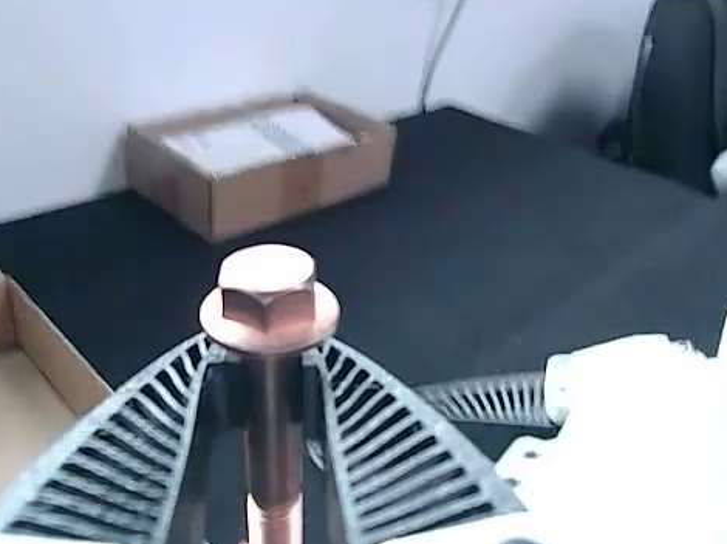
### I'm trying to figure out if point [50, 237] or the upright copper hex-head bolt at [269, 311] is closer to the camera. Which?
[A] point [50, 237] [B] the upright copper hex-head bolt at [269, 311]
B

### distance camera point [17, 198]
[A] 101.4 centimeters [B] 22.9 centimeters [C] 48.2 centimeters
C

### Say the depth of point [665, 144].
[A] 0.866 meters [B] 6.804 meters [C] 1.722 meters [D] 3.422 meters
A

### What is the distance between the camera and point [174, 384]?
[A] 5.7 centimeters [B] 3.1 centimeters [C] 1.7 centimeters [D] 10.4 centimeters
D

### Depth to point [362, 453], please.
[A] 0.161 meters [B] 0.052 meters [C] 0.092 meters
C

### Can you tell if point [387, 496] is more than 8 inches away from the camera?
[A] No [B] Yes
A

